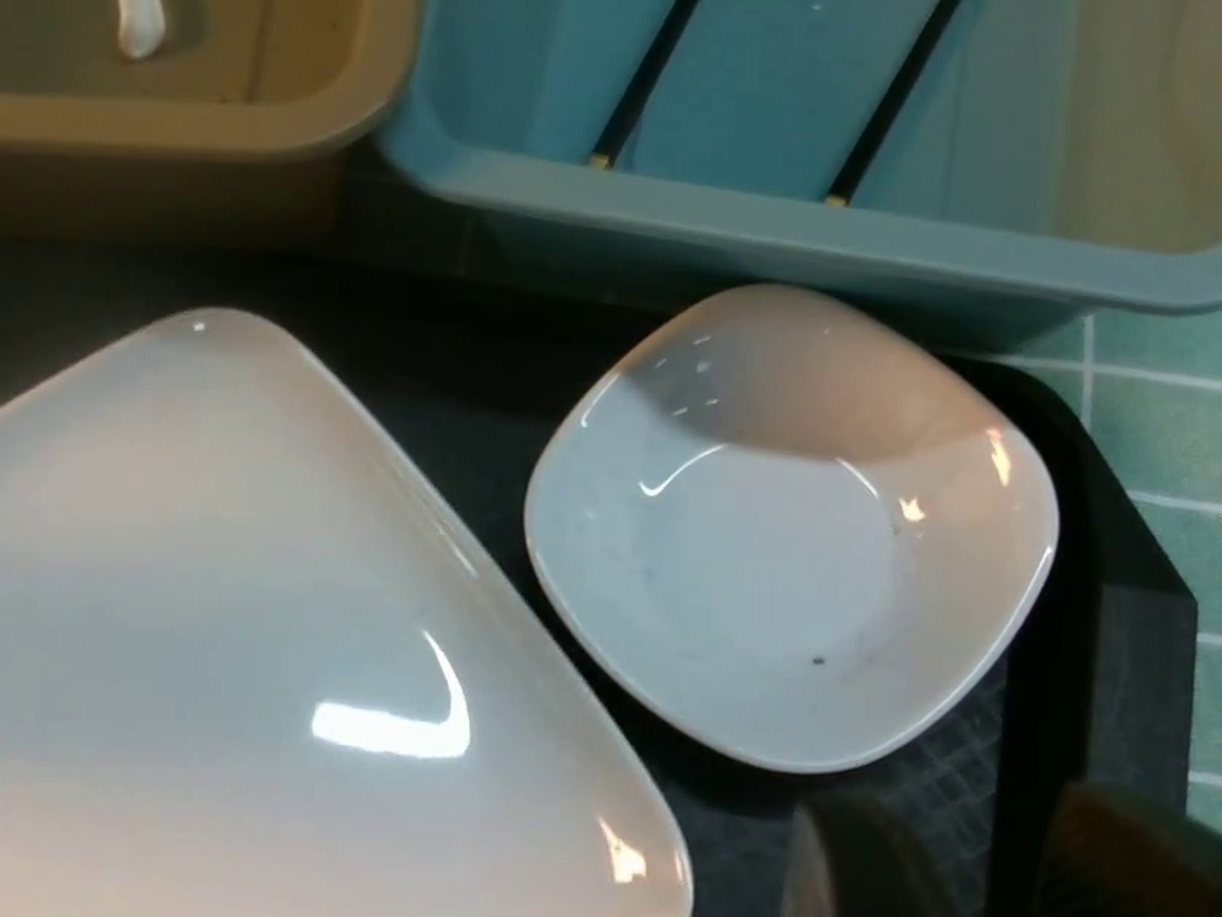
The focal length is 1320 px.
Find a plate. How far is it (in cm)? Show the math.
Location: (795, 499)
Endpoints: (604, 376), (973, 683)
Apparent span = √((973 − 604)² + (683 − 376)²) = 480 px
Real span ≈ 12.5 cm
Distance = focal length × real span / apparent span = 1320 × 12.5 / 480 = 34.4 cm
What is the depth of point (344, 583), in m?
0.37
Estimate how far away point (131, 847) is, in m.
0.35
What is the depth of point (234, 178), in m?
0.36
